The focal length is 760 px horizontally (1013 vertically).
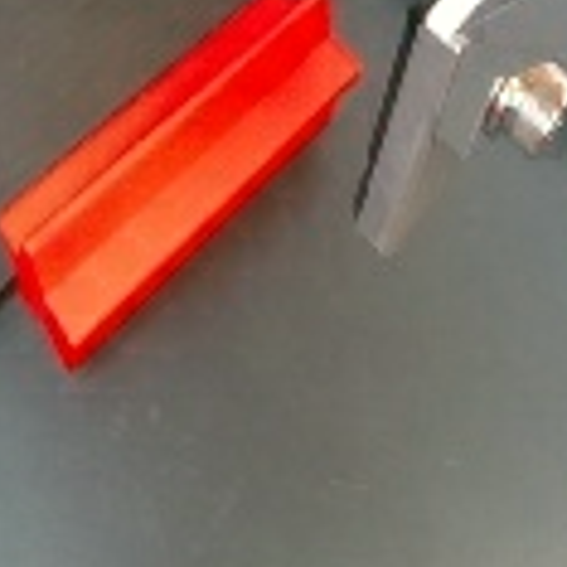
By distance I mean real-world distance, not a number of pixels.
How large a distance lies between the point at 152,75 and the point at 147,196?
3.5cm

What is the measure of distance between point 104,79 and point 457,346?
0.11m

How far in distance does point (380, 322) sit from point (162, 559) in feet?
0.24

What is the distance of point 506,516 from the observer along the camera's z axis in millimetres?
197

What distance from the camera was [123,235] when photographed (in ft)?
0.61

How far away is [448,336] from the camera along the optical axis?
0.699ft

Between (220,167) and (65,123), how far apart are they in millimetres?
42

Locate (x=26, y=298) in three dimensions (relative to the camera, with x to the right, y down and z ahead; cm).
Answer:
(-6.7, 0.3, 19.3)

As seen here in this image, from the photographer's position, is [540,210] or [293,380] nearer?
[293,380]

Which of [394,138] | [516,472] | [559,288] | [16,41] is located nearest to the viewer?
[394,138]

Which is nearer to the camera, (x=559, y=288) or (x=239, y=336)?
(x=239, y=336)

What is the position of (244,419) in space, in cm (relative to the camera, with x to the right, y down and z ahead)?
(-1.0, 2.5, 19.5)

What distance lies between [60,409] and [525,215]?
0.14 metres

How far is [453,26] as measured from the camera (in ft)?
0.35

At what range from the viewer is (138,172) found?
183mm

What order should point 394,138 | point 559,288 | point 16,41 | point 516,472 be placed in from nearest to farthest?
point 394,138, point 16,41, point 516,472, point 559,288

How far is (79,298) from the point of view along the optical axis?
177 millimetres

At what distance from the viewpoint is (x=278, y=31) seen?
7.95 inches

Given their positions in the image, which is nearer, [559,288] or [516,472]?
[516,472]

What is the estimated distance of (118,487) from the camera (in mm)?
183

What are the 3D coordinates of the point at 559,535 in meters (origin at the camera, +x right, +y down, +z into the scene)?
(0.064, 0.044, 0.198)

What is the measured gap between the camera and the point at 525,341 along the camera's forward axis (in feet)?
0.71
